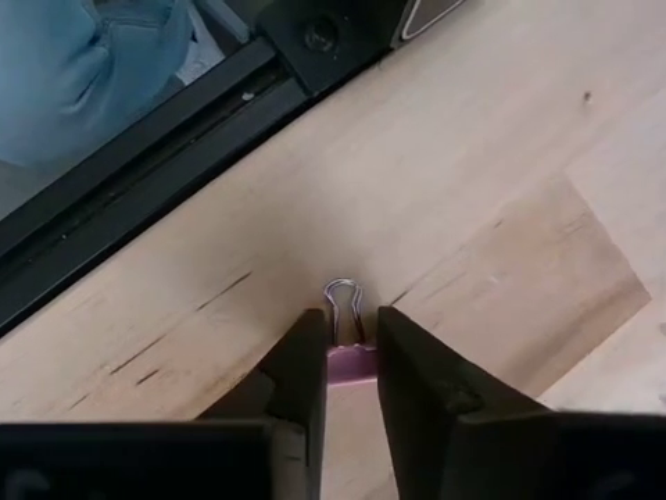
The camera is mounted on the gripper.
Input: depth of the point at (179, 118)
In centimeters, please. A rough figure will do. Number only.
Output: 9
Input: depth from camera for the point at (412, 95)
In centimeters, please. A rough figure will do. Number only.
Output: 10
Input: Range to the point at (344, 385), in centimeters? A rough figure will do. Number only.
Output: 10
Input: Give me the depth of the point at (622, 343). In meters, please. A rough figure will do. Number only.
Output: 0.11
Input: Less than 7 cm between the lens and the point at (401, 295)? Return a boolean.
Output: false
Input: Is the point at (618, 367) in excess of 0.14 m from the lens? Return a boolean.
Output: false
